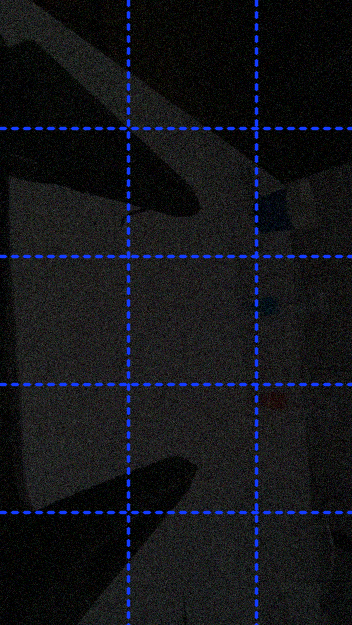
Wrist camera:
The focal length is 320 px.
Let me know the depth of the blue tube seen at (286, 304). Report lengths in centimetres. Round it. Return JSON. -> {"value_cm": 46}
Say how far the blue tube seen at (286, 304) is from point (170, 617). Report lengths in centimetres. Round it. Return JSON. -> {"value_cm": 40}
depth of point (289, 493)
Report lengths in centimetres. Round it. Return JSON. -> {"value_cm": 58}
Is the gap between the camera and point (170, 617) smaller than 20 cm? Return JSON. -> {"value": false}
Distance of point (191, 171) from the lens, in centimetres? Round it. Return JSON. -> {"value_cm": 42}
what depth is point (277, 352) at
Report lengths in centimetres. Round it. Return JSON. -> {"value_cm": 46}
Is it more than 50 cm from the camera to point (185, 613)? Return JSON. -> {"value": false}
